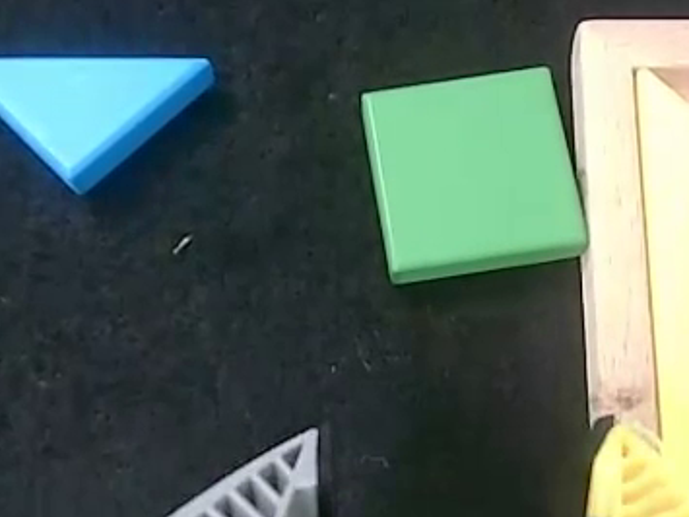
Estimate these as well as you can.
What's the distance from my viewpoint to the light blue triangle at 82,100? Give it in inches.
It's about 6.4 inches away.
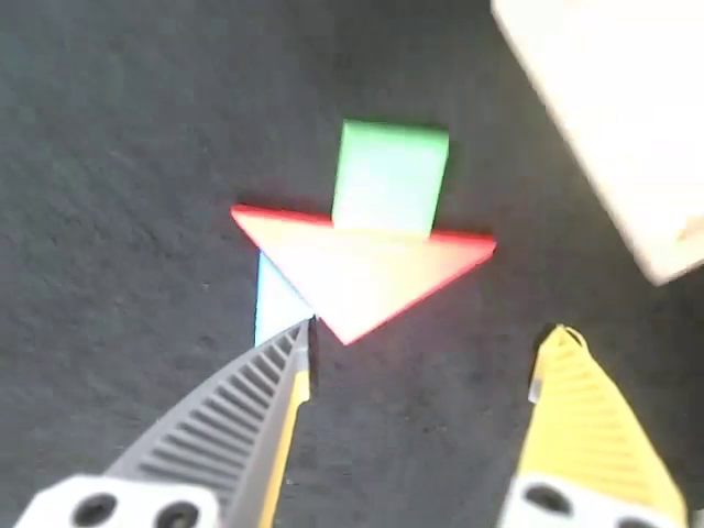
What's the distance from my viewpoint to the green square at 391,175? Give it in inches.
It's about 6.4 inches away.
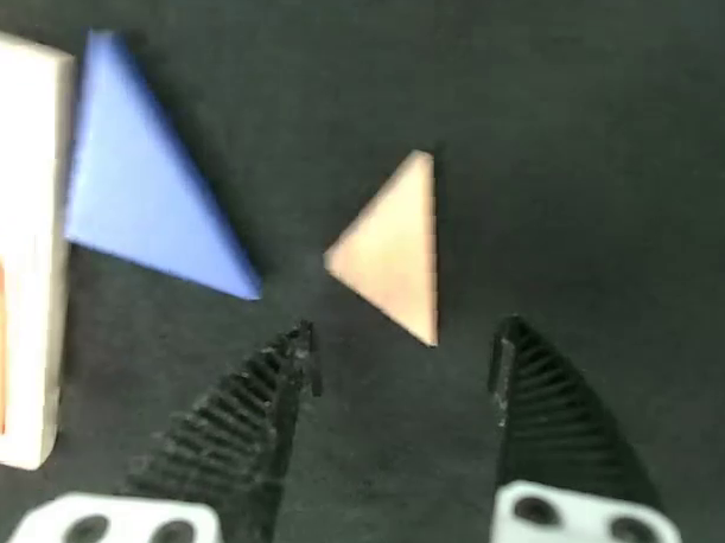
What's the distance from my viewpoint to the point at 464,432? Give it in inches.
It's about 6.5 inches away.
